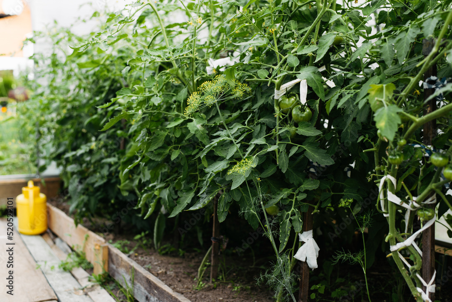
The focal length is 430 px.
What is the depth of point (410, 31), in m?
1.063
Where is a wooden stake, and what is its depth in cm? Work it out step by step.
Position in the image: (215, 242)
Edges: (211, 282), (217, 194)
Size in pixels = sqrt((217 - 211)^2 + (282 - 194)^2) = 88 px
Physical size: about 32.9 cm
Distance from the camera = focal length * physical size / size in pixels = 430 * 32.9 / 88 = 160.8 cm
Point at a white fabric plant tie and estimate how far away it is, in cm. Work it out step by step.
Position in the image: (302, 87)
Edges: (275, 94), (332, 81)
Size in pixels = sqrt((332 - 275)^2 + (94 - 81)^2) = 58 px
Physical size: about 17.0 cm
Distance from the camera = focal length * physical size / size in pixels = 430 * 17.0 / 58 = 126.0 cm
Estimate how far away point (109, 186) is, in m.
1.998
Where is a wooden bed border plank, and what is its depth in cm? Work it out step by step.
Position in the image: (77, 236)
Edges: (47, 207), (107, 263)
Size in pixels = sqrt((107 - 47)^2 + (263 - 207)^2) = 82 px
Physical size: about 41.4 cm
Distance from the camera = focal length * physical size / size in pixels = 430 * 41.4 / 82 = 217.1 cm
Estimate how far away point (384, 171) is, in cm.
113.5
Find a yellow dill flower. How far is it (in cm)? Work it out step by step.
Position in the image: (214, 93)
Edges: (187, 103), (246, 84)
Size in pixels = sqrt((246 - 187)^2 + (103 - 84)^2) = 62 px
Physical size: about 19.5 cm
Distance from the camera = focal length * physical size / size in pixels = 430 * 19.5 / 62 = 135.2 cm
